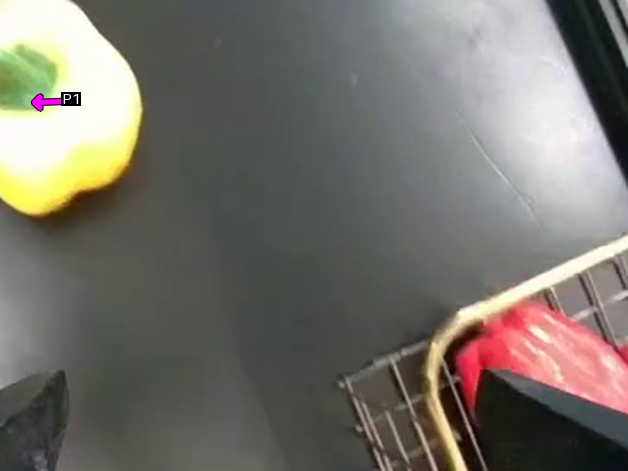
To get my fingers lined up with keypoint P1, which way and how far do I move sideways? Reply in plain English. 8.6 cm left.
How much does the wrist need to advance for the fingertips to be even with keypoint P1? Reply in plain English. Approx. 12.5 cm.
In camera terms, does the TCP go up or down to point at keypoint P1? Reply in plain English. The answer is up.
